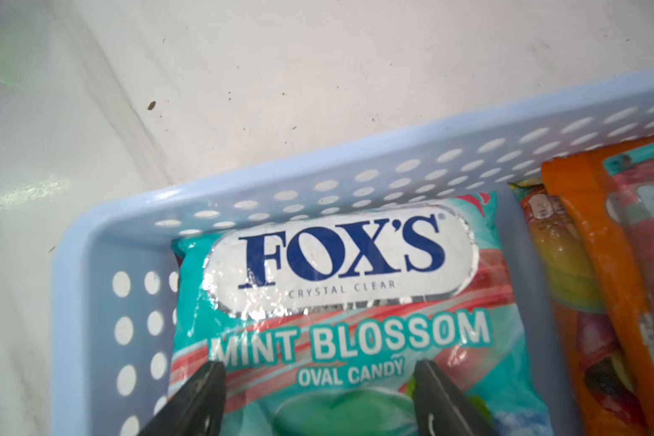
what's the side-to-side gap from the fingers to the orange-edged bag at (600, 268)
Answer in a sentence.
The sideways correction needed to align the end effector with the orange-edged bag at (600, 268) is 11.3 cm to the right.

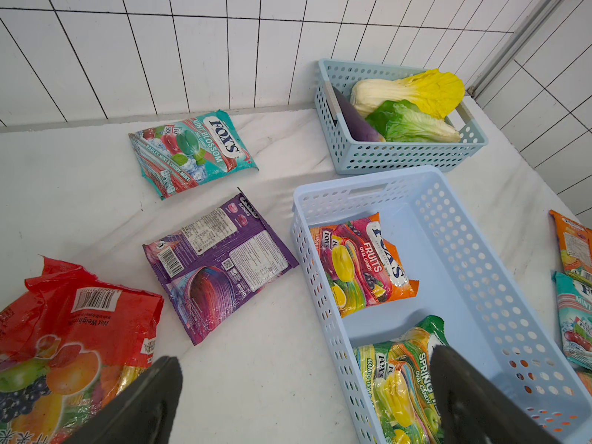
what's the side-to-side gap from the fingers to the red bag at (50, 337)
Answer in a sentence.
The sideways correction needed to align the end effector with the red bag at (50, 337) is 22.3 cm to the left.

